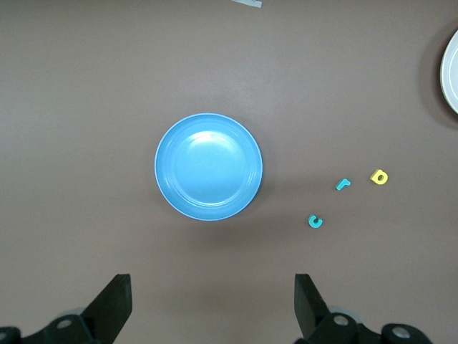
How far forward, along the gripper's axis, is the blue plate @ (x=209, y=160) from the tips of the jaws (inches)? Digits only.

14.3

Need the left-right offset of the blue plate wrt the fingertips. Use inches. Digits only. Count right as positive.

-1.2

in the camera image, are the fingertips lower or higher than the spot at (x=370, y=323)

higher

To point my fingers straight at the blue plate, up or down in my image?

up

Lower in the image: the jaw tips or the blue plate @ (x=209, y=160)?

the jaw tips

